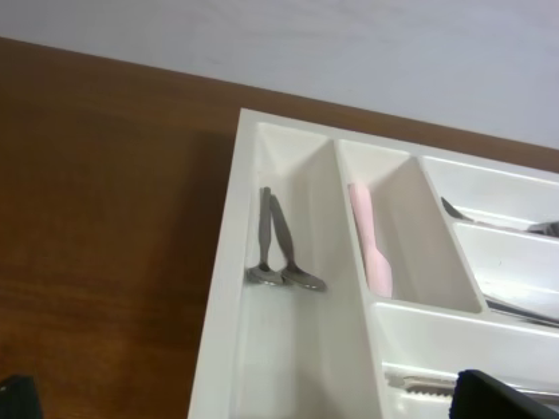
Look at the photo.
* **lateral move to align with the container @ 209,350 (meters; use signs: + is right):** -0.019
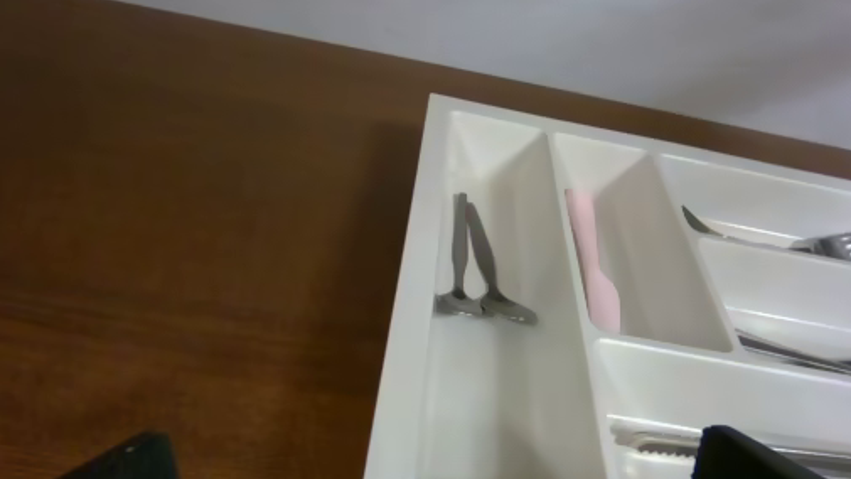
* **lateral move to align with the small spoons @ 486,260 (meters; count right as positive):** 0.030
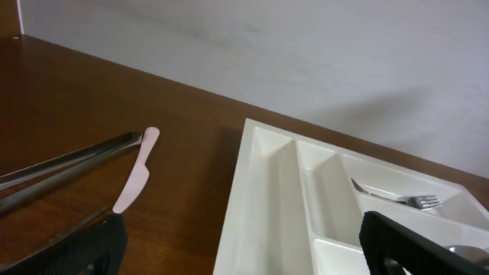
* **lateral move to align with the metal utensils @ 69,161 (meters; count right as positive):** -0.221
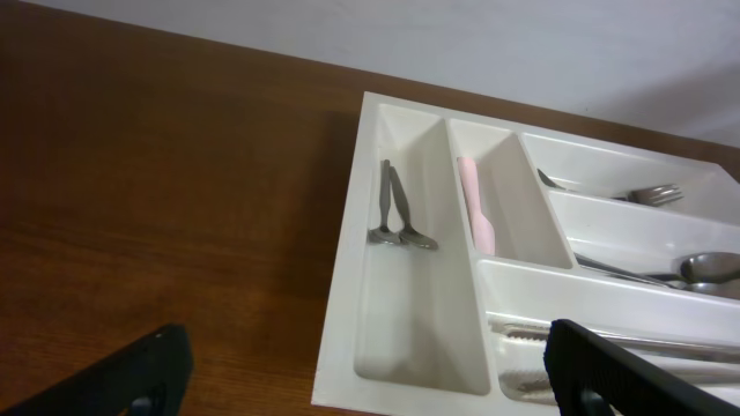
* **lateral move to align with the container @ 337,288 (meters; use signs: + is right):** -0.019
